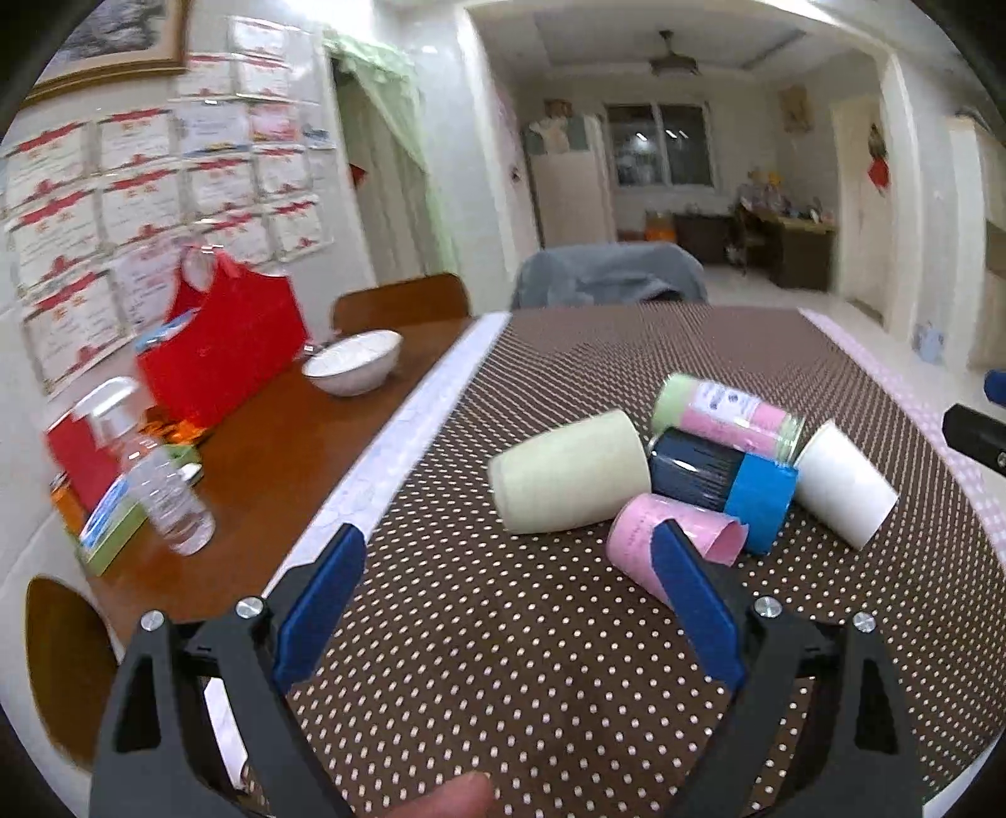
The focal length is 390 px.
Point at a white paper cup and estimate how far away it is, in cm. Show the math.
Position in the image: (574, 476)
Endpoints: (495, 501), (645, 454)
Apparent size = √((645 - 495)² + (501 - 454)²) = 157 px
Physical size ≈ 10.7 cm
Depth = focal length · physical size / apparent size = 390 · 10.7 / 157 = 26.6 cm
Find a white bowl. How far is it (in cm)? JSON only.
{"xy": [344, 373], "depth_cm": 53.6}
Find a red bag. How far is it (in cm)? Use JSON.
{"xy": [246, 333], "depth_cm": 68.5}
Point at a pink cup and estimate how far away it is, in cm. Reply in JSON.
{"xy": [717, 535], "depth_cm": 18.6}
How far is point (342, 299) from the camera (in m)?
1.038
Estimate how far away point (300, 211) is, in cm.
104.1
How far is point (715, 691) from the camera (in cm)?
15.6
